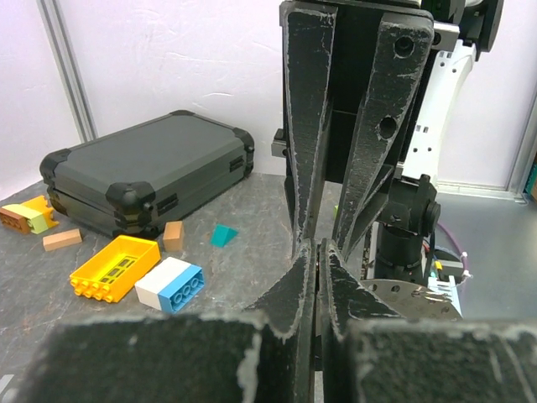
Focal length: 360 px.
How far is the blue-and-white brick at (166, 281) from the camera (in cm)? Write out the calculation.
Actual span ~ 6.5 cm
Endpoints: (154, 268), (187, 302)
Span in the image = sqrt((187 - 154)**2 + (302 - 268)**2) = 47 px
Distance = focal length * actual span / span in the image = 360 * 6.5 / 47 = 49.8 cm
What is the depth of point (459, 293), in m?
0.51
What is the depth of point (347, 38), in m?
0.16
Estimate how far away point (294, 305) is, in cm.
8.3
